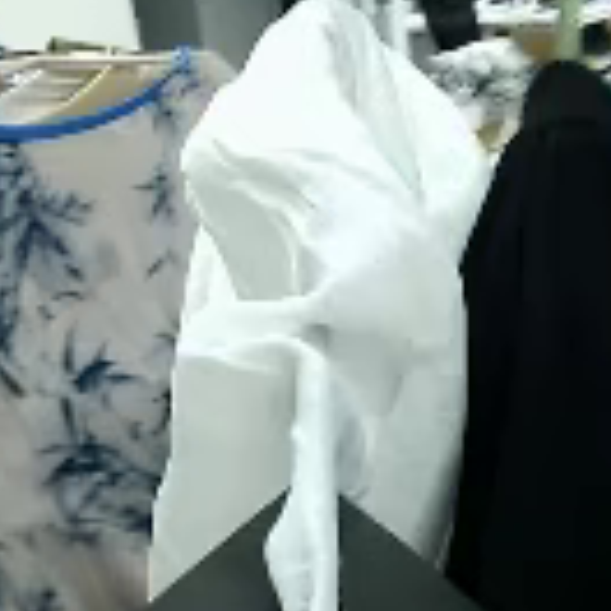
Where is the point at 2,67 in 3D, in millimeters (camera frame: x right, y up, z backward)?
(-202, 158, -724)

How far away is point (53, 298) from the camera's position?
65.5 centimetres

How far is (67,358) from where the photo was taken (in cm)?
65.1

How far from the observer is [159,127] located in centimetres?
72.0

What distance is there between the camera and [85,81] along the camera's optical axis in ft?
2.43

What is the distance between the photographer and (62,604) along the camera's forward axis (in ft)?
1.95

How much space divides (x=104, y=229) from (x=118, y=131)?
6.6cm

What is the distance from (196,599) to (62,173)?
58.5 cm

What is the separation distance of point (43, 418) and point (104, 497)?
6.2 cm

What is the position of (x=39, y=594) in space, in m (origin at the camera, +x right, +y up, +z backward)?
(-0.149, -0.161, -0.582)

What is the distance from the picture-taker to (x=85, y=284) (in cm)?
67.3

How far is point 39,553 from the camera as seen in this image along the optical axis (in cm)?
59.4

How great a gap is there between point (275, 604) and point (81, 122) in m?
0.60

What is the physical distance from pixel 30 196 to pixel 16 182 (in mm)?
11

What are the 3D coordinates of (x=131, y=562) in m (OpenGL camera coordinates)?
(-0.107, -0.159, -0.646)

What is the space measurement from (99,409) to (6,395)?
0.208 ft

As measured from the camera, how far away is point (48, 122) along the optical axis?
2.227 ft

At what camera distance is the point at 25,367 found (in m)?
0.63
